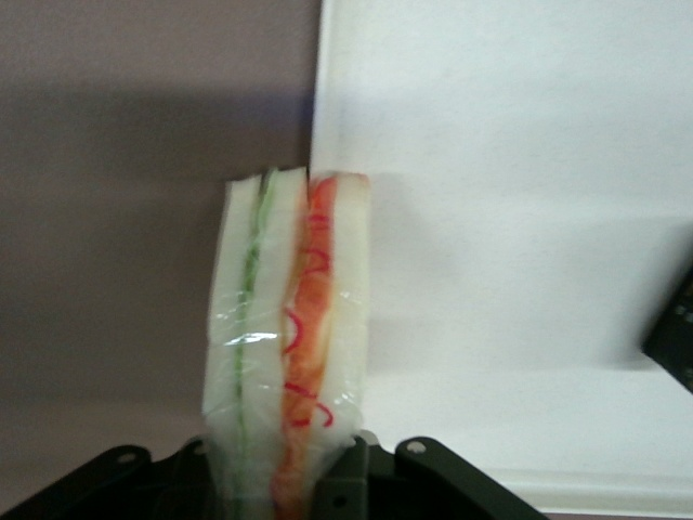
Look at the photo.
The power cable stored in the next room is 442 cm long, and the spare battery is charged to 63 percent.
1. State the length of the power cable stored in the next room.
442 cm
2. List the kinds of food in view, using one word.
Sandwich
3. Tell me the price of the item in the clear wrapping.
I can't tell its price from the photo.
4. How far away does the surface at (651,458) sit from the point where this was shot?
About 240 millimeters.
5. I want the one farther from the camera, the surface at (666,49) or the surface at (273,460).
The surface at (666,49).
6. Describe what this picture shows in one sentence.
A black gripper holds what looks like a sandwich in clear wrapping, with a grey-brown surface on the left and a white tray-like surface on the right.
7. What's the spatial distance between the cream tray at (509,161) and the brown table at (142,129)?
About 148 millimeters.
